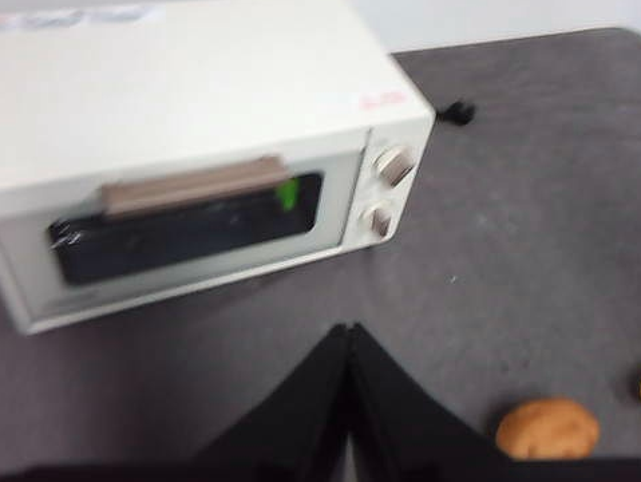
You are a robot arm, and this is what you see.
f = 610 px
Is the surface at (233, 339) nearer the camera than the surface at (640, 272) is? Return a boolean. True
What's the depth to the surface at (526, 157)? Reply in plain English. Maybe 81.7 cm.
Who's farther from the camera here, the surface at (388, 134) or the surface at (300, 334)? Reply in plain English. The surface at (300, 334) is deeper.
